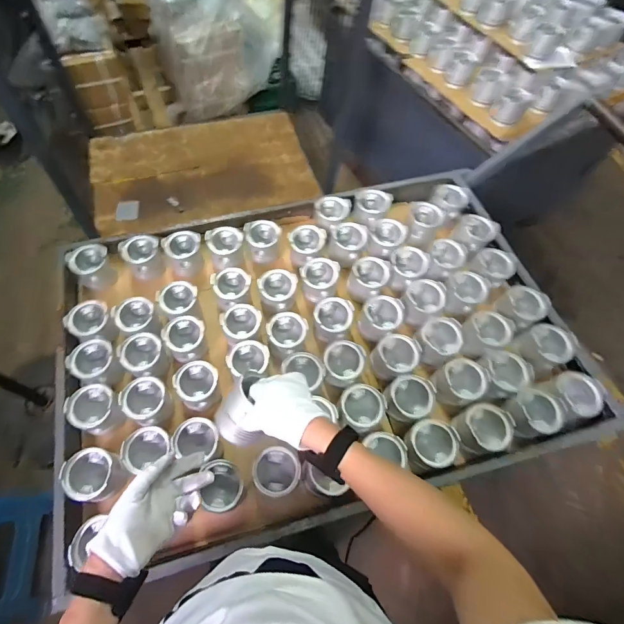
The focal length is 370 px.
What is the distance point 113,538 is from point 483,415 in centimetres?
67.6

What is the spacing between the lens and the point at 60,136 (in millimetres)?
1517

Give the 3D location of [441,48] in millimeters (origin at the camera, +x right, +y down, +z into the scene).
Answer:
(421, -877, 1256)

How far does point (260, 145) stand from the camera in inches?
71.46

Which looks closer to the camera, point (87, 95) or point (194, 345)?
point (194, 345)

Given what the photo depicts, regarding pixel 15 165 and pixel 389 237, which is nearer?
pixel 389 237

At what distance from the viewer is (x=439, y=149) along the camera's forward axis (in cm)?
130.8

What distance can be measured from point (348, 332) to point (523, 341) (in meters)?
0.38

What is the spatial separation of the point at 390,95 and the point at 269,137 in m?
0.72

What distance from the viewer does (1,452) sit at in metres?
1.16

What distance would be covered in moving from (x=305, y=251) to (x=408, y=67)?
94.9 cm

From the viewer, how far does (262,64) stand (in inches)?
73.73

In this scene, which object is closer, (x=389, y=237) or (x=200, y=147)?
(x=389, y=237)

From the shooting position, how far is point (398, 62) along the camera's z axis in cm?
138.3

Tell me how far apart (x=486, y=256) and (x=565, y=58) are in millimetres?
789

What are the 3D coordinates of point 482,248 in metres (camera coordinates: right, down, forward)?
(0.403, -0.156, 0.941)

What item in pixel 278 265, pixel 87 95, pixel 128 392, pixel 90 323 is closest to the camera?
pixel 128 392

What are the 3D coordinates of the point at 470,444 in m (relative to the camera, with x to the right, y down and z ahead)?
(0.308, 0.262, 0.784)

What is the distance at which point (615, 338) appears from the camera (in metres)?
1.94

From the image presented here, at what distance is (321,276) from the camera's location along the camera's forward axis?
89.9cm

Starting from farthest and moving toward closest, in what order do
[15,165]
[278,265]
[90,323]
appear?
[15,165] > [278,265] > [90,323]

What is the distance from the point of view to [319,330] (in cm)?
81.3

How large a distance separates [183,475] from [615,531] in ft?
5.08
